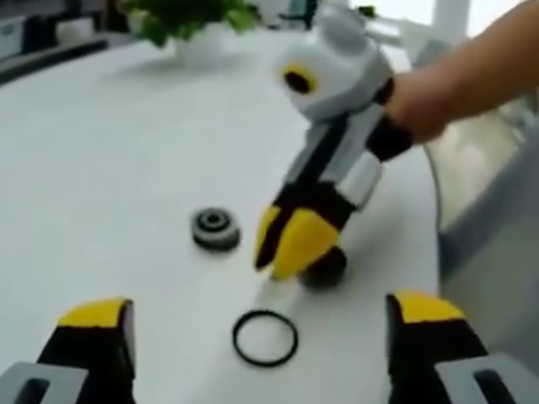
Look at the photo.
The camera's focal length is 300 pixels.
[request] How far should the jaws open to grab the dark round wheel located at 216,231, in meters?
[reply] 0.04 m
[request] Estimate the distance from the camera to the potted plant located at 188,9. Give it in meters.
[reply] 0.68 m
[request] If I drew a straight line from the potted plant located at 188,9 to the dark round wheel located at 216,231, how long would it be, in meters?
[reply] 0.63 m
